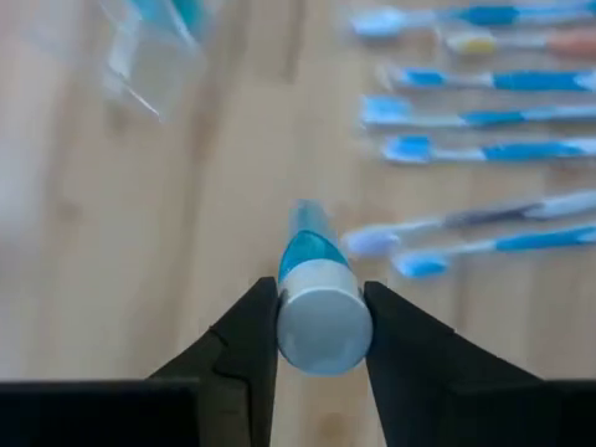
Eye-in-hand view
Along the viewing direction, how far away is the surface at [294, 204]?
=> Around 0.311 meters.
the depth at the surface at [540, 294]?
=> I'd say 0.292 meters.
Find which of the surface at [188, 366] and the surface at [58, 207] lies farther from the camera.
=> The surface at [58, 207] sits farther back.
How far from the camera would you say the surface at [209, 383] is?
=> It's about 0.046 meters away.
